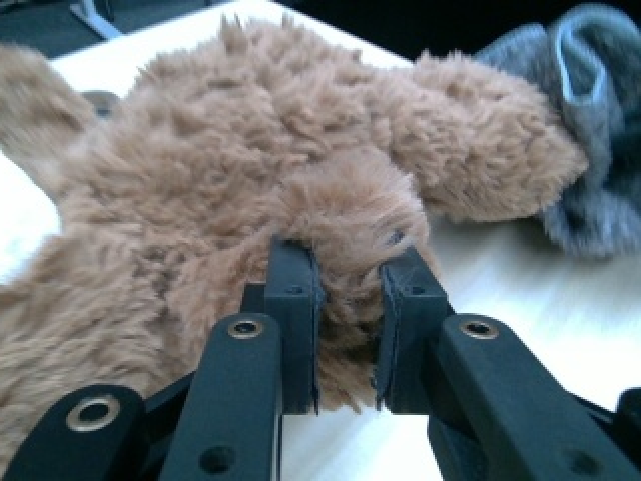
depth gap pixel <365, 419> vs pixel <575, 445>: 136 millimeters.
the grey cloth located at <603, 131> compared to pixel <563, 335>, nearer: The grey cloth located at <603, 131>.
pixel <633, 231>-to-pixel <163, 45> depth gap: 173 millimeters.
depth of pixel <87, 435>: 53 millimeters.
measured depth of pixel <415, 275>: 88 millimeters.
